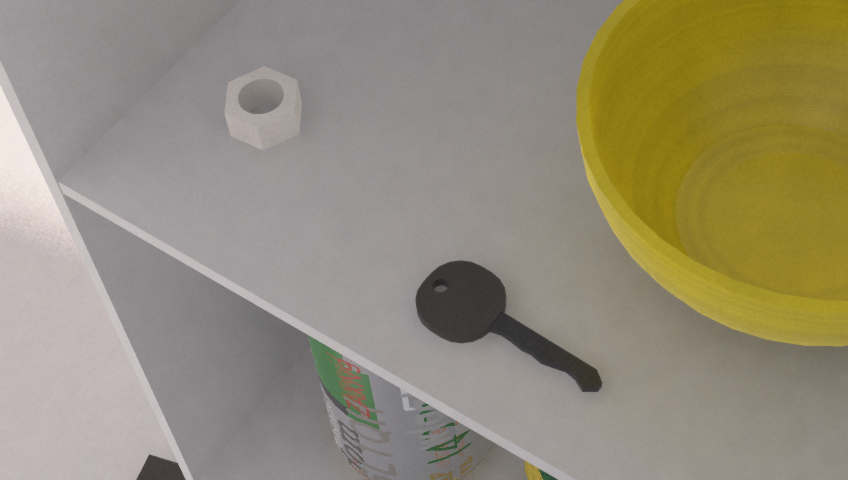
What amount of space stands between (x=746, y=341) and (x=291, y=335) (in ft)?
0.815

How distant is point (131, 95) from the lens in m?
0.403

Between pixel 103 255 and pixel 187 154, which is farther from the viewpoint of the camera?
pixel 103 255

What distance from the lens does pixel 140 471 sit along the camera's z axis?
0.748 meters

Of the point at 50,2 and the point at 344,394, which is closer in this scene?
the point at 50,2

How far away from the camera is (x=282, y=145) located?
0.394 m

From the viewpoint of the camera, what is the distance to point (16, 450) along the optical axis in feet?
2.562

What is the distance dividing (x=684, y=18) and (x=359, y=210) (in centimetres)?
9.8

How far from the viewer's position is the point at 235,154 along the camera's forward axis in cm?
39.4

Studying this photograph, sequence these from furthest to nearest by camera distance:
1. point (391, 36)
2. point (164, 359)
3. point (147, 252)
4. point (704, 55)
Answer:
1. point (164, 359)
2. point (147, 252)
3. point (391, 36)
4. point (704, 55)

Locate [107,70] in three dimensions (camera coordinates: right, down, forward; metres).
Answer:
(-0.086, -0.046, 0.389)

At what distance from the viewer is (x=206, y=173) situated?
39.0 cm

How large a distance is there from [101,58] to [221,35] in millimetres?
46

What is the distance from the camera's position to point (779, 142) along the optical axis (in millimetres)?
377

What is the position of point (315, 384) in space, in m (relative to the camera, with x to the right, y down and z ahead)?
(-0.043, 0.057, 0.567)

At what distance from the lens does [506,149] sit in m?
0.388

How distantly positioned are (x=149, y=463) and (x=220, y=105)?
15.30 inches
